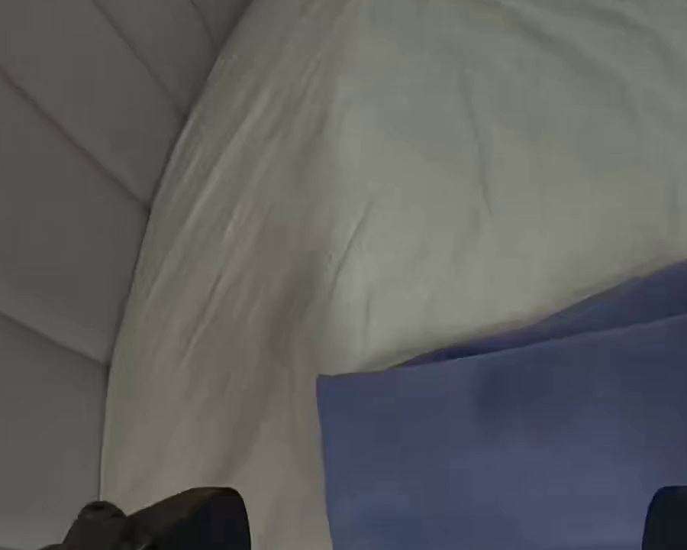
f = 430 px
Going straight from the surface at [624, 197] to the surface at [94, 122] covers 44.4 cm.
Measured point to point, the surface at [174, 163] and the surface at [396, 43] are 25.5 cm apart.
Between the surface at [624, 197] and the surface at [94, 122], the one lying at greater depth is the surface at [94, 122].
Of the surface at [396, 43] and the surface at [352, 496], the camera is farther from the surface at [396, 43].
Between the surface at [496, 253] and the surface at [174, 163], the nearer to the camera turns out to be the surface at [496, 253].
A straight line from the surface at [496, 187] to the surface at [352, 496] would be 19.6 cm long.
